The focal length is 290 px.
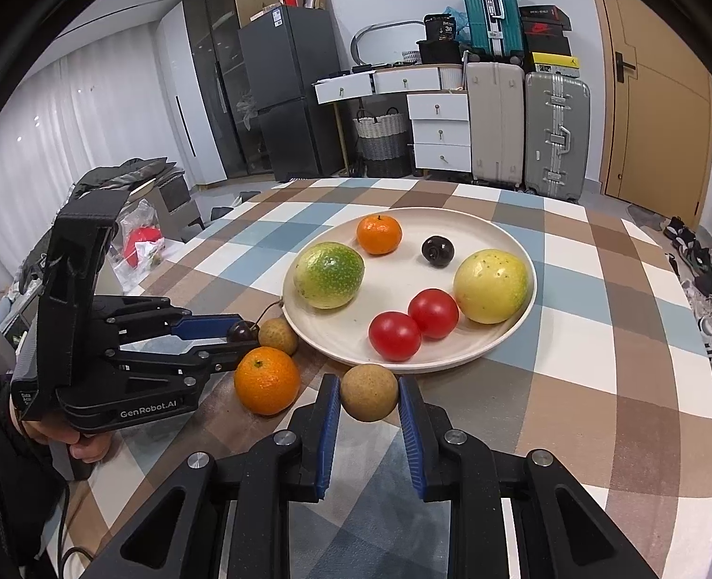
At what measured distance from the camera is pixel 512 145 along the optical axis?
1429 millimetres

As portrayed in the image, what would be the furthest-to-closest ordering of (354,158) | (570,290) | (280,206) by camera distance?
(354,158), (280,206), (570,290)

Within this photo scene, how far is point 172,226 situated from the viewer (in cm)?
134.4

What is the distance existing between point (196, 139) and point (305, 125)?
6.307ft

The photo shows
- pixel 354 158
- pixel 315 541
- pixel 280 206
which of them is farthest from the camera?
pixel 354 158

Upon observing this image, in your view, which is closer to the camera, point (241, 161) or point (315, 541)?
point (315, 541)

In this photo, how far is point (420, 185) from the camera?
0.475 meters

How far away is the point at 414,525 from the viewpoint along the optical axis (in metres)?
0.114

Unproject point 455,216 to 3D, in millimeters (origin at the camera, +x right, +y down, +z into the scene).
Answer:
(111, -84, 307)

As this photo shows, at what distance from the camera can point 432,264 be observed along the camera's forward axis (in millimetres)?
279

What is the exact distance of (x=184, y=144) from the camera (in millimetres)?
3049

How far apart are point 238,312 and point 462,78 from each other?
1879mm

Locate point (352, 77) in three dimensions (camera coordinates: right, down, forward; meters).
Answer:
(-0.044, -1.469, 1.600)

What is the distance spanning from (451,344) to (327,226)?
0.856 ft

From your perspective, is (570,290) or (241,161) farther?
(241,161)

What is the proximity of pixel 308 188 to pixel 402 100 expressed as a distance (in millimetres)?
1787

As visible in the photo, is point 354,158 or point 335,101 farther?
point 354,158

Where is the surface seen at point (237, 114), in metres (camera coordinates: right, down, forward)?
(-1.227, -1.827, 2.410)

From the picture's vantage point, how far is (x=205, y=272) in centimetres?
36.9

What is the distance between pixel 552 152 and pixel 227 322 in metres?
1.871

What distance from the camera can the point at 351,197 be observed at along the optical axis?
469 mm

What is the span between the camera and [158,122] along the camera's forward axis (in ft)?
8.755

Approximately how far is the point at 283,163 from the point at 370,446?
104.74 inches
